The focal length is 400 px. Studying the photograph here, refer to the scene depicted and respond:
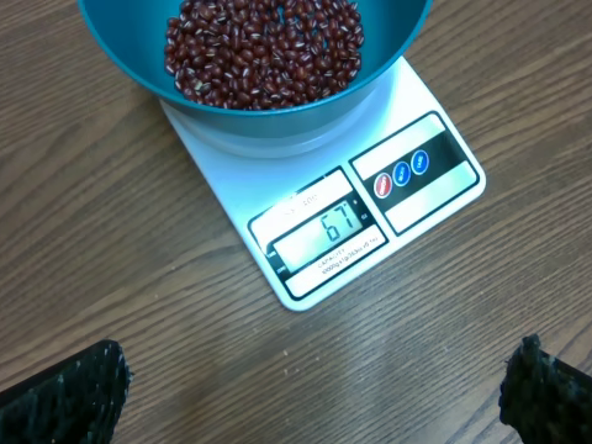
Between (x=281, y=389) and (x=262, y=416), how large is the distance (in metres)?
0.019

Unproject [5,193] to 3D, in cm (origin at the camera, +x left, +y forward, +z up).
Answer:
(18.7, 27.1, 1.9)

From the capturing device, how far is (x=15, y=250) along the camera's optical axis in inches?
10.29

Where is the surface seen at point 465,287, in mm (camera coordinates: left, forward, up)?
(-107, 246, -42)

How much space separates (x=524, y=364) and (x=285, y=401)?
174mm

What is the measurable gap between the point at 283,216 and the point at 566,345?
19.3cm

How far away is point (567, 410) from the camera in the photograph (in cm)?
7.2

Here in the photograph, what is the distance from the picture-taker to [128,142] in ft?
0.906

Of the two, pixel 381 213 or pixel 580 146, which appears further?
pixel 580 146

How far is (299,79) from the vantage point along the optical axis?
22.4 centimetres

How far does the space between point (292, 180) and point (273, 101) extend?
0.048m

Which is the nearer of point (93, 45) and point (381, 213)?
point (381, 213)

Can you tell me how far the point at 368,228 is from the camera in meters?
0.240

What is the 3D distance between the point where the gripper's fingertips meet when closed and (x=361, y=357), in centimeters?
15.5

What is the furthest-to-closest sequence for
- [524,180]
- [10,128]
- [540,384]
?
[10,128] → [524,180] → [540,384]

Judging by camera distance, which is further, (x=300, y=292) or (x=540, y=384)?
(x=300, y=292)

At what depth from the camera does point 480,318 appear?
0.241 m

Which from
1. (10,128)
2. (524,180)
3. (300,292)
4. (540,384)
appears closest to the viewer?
(540,384)

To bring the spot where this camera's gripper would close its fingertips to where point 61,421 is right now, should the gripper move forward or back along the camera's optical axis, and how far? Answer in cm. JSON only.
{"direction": "back", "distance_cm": 1.8}

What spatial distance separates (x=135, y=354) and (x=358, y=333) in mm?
134

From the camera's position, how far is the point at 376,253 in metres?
0.238

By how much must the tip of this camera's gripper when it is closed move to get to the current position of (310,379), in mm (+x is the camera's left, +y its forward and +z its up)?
(-3, 142, -59)

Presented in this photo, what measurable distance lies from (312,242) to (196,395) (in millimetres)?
112

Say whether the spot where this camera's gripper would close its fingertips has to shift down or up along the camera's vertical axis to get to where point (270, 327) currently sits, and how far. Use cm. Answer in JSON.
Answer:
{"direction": "down", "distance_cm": 3.0}

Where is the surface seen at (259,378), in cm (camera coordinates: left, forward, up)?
(2.1, 23.9, -9.2)

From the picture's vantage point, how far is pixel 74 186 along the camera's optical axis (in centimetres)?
27.0

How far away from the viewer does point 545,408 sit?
0.260ft
